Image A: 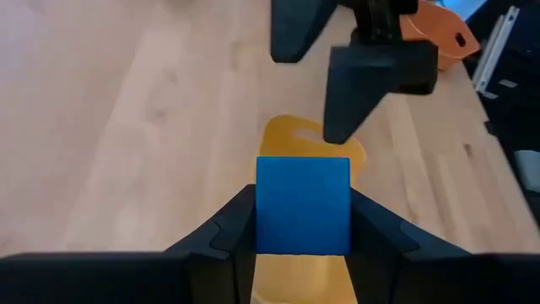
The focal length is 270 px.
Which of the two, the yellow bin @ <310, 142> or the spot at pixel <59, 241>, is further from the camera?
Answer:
The yellow bin @ <310, 142>.
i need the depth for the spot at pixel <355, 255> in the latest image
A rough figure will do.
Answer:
3 inches.
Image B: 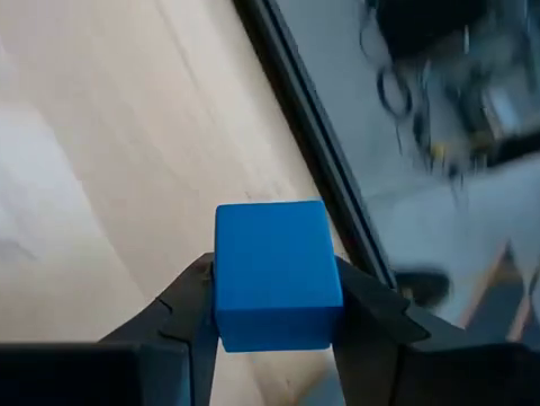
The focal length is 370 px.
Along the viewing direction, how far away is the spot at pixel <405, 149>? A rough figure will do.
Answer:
83 inches.
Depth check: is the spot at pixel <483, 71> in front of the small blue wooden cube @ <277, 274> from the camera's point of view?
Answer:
No.
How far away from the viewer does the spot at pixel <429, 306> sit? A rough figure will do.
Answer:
12 inches.
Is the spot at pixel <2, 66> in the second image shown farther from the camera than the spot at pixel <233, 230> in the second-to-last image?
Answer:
Yes.
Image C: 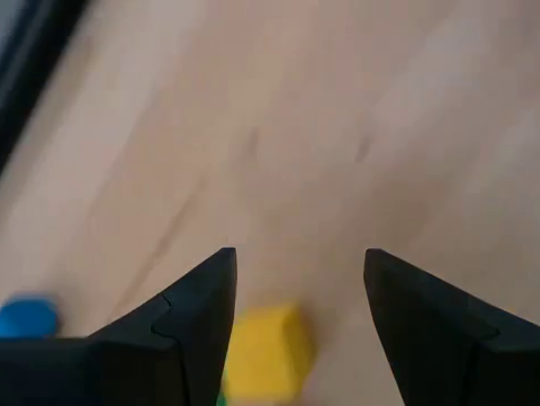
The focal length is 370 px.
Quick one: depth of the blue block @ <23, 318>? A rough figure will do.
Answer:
8 inches.
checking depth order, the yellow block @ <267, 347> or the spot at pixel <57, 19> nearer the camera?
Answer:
The yellow block @ <267, 347>.
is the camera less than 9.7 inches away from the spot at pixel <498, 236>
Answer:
Yes.
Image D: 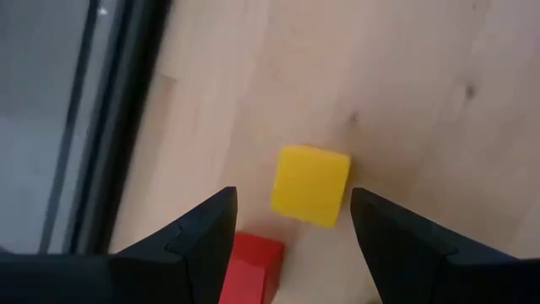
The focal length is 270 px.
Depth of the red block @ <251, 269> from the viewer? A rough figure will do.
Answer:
5 inches.
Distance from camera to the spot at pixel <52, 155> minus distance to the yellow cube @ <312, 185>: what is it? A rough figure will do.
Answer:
3 inches.
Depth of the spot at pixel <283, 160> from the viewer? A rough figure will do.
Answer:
4 inches.
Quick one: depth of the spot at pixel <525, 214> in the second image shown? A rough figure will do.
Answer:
124 inches.
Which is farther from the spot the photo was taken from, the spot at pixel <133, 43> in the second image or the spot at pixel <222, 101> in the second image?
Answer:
The spot at pixel <222, 101> in the second image.
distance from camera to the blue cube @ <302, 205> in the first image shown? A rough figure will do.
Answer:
3 inches.
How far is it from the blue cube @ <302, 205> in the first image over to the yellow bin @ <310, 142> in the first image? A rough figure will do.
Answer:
8 inches.
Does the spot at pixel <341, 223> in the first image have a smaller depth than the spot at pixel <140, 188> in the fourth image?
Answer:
Yes.
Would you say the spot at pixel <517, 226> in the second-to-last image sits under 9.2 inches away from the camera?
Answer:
Yes.
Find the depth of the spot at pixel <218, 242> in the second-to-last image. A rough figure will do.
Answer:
7 inches.
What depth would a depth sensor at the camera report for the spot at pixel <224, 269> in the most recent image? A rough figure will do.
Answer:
3 inches.
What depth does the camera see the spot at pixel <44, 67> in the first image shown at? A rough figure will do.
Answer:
10 inches.
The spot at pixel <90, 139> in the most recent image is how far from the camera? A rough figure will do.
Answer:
6 inches.
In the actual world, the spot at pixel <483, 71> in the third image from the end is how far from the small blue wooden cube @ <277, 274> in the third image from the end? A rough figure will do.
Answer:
116 inches.
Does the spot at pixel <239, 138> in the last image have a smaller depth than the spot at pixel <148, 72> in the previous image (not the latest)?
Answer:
Yes.
